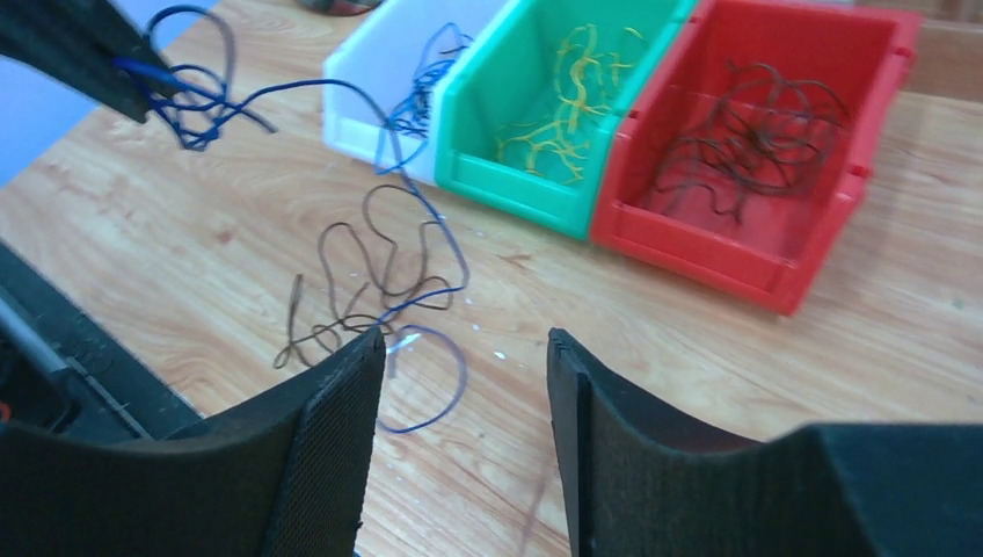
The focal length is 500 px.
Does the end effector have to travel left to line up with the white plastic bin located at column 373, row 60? yes
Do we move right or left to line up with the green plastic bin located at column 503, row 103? Right, I think.
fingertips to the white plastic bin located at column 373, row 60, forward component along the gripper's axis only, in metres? Looks like 0.321m.
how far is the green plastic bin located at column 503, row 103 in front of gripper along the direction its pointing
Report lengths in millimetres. 262mm along the approach axis.
